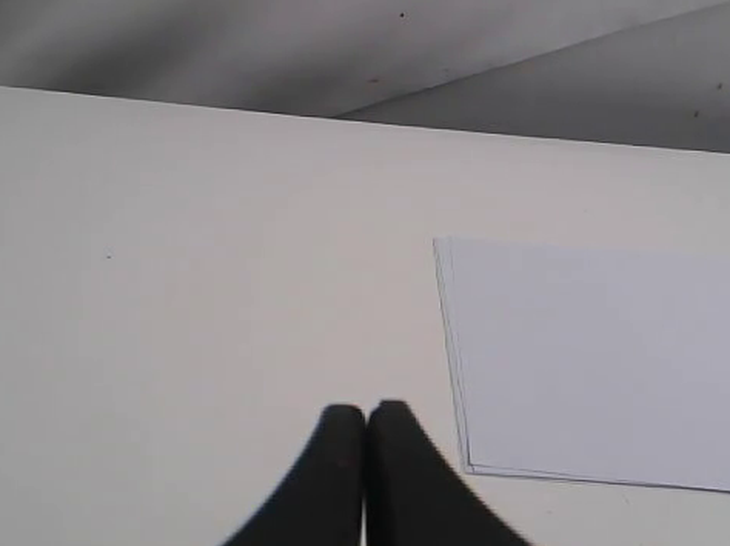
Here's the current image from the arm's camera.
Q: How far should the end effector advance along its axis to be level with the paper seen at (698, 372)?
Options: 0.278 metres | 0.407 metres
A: 0.278 metres
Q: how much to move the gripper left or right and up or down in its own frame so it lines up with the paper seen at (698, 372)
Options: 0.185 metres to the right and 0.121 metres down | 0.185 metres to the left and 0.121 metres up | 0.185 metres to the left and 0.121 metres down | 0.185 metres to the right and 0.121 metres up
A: 0.185 metres to the right and 0.121 metres down
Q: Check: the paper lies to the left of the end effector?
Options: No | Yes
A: No
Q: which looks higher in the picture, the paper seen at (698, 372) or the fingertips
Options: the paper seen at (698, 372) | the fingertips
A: the paper seen at (698, 372)
